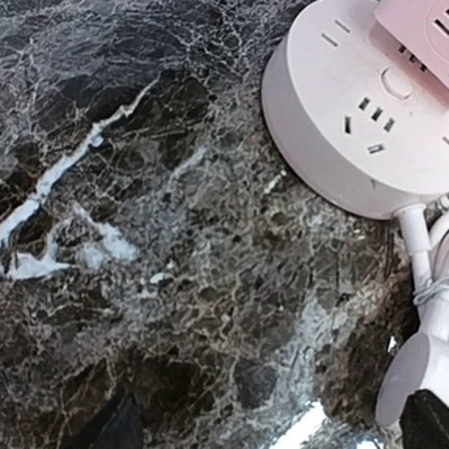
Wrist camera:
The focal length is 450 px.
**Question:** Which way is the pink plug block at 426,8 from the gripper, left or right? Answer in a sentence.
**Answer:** To line up with the pink plug block at 426,8, the gripper must shift right.

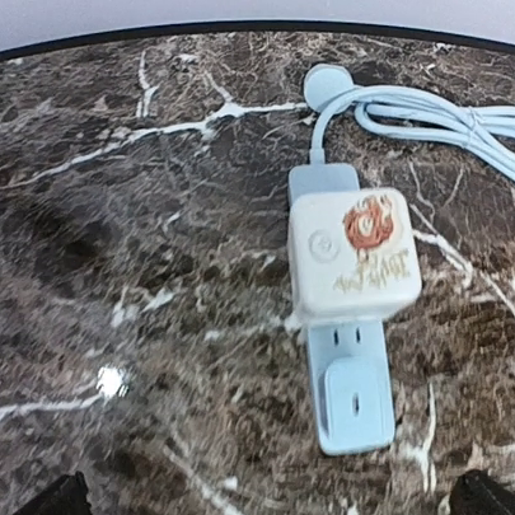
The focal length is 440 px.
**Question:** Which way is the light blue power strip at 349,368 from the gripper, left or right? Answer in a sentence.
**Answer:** To line up with the light blue power strip at 349,368, the gripper must shift right.

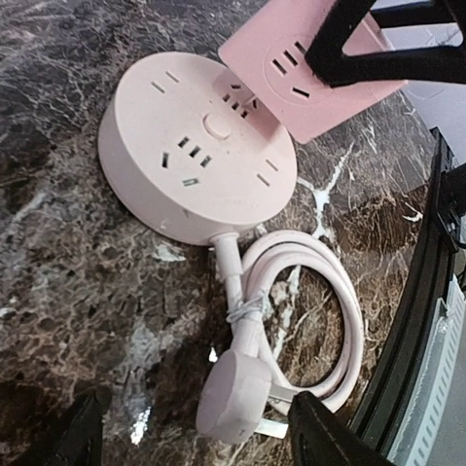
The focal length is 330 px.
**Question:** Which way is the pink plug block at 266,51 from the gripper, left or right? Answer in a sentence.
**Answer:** To line up with the pink plug block at 266,51, the gripper must shift right.

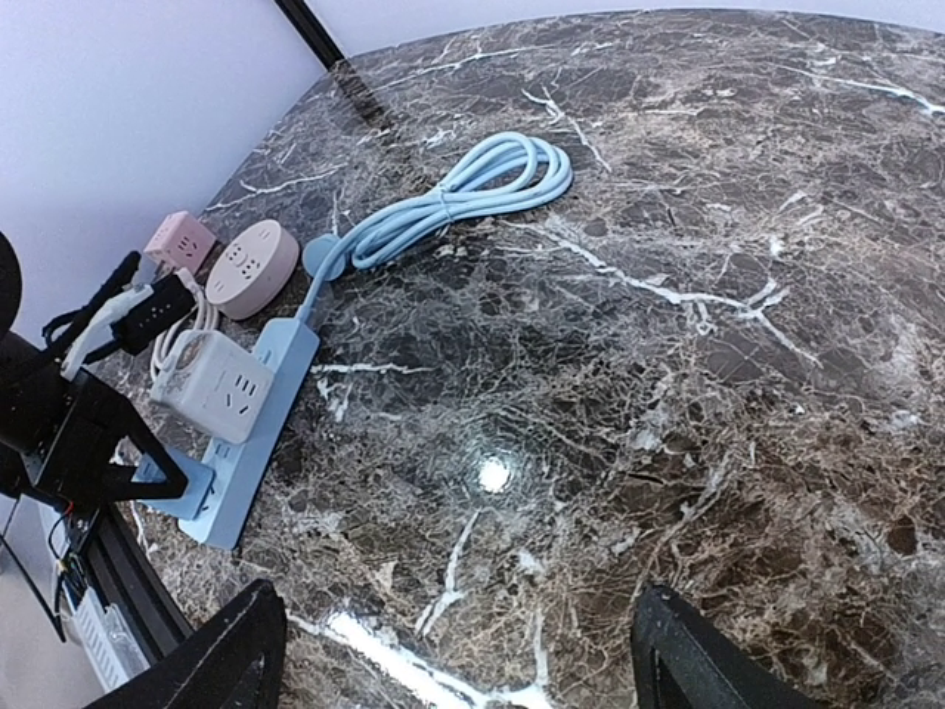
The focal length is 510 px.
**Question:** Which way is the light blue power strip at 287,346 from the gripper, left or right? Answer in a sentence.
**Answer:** To line up with the light blue power strip at 287,346, the gripper must shift left.

